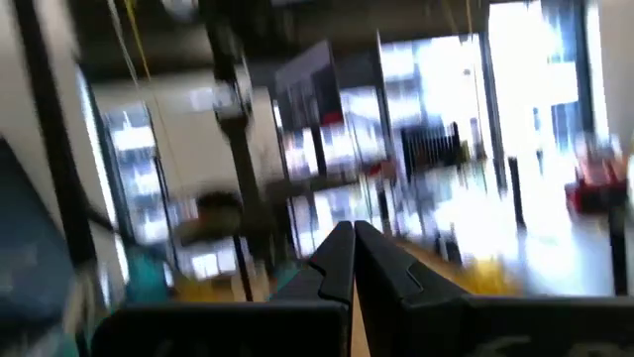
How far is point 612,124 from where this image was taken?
3.335m

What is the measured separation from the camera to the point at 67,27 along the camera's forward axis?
275.5 centimetres

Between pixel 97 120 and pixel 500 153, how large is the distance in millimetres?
4098

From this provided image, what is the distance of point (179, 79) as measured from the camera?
3077mm

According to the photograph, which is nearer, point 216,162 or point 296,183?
point 296,183

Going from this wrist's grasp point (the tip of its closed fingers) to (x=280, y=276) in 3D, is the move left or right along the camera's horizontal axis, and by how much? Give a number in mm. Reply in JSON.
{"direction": "left", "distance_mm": 109}

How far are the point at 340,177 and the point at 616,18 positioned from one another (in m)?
3.678

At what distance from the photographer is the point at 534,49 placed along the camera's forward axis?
3.389 metres

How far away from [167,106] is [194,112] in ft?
0.823

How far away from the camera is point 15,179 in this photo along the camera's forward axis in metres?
2.167

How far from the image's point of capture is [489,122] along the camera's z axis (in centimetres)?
345.1

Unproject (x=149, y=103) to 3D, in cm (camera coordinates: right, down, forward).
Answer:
(-166.7, -72.5, 306.8)

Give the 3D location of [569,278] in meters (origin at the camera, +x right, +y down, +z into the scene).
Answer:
(1.688, 0.678, 2.197)

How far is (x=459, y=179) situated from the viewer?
3.370 meters

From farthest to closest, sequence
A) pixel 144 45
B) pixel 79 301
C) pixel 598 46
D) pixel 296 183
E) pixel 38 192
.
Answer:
pixel 598 46
pixel 144 45
pixel 38 192
pixel 296 183
pixel 79 301

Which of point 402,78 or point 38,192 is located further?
point 402,78

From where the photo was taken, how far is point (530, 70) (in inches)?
134.60

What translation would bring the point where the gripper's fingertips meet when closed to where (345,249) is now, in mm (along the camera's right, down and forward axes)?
(-5, -1, -28)

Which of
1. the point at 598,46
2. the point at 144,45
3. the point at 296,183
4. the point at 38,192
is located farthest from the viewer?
the point at 598,46

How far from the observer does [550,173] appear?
3516 mm

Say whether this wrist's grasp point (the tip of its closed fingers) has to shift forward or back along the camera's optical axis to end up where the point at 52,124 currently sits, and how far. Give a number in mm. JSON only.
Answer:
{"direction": "forward", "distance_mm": 611}

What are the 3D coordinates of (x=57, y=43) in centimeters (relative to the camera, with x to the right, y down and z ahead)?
(-226.7, -116.2, 272.8)

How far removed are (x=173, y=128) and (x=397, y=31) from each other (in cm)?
244.7

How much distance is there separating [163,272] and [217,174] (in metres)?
2.616

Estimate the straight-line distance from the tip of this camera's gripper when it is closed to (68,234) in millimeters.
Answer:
782

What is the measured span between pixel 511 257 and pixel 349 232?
308.2 cm

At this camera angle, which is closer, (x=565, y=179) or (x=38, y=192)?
(x=38, y=192)
